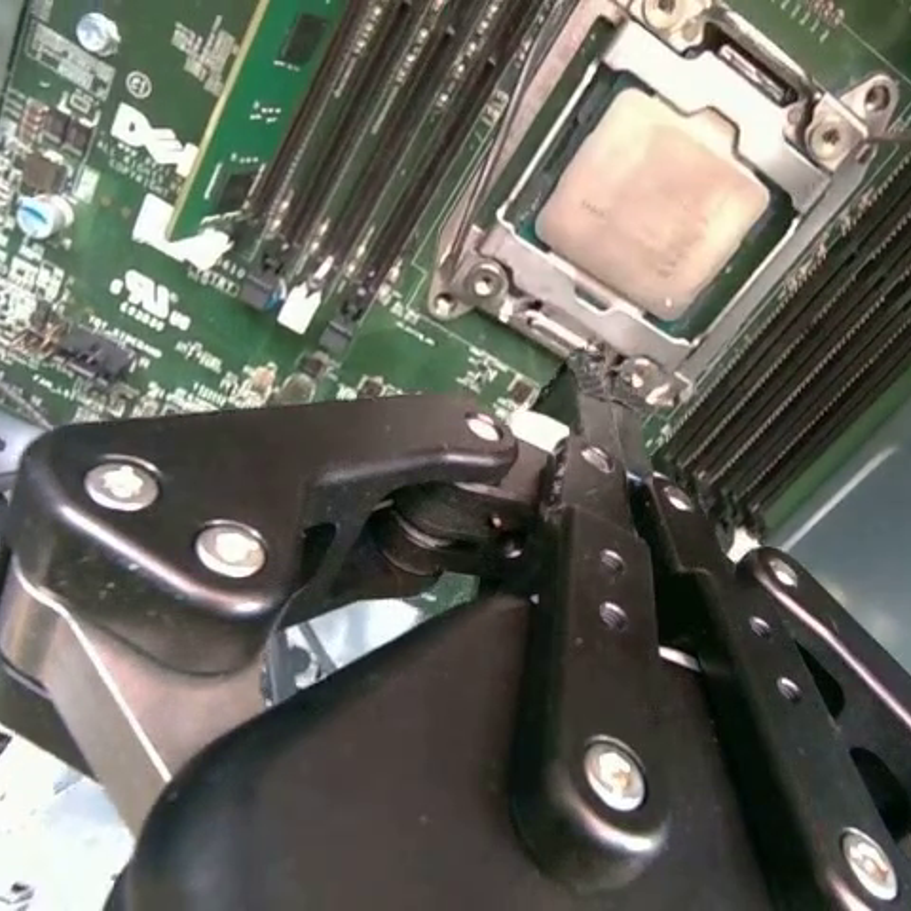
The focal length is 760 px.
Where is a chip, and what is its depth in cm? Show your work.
Pixel: (655, 204)
Opposite edges: (598, 282), (718, 115)
Size in the image = √((718 − 598)² + (282 − 115)²) = 206 px
Physical size ≈ 4.4 cm
Distance from the camera = focal length × physical size ÷ size in the image = 760 × 4.4 ÷ 206 = 16.2 cm
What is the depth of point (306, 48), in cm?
14.9
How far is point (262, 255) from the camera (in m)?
0.175
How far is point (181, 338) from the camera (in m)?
0.197
